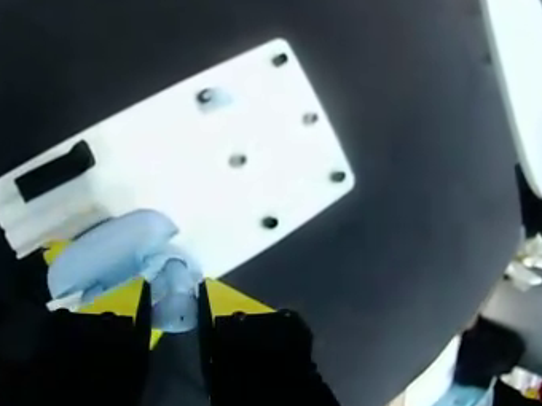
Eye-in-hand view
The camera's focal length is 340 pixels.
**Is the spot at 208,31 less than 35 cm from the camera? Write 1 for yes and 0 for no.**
1

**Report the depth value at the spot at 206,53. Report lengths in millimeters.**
Approximately 265 mm.

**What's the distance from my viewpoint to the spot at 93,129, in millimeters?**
Approximately 228 mm.

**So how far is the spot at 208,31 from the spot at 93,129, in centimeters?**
Approximately 13.2 cm.

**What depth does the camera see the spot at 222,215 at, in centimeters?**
Approximately 27.3 cm.

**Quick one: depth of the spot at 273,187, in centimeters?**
Approximately 28.9 cm.

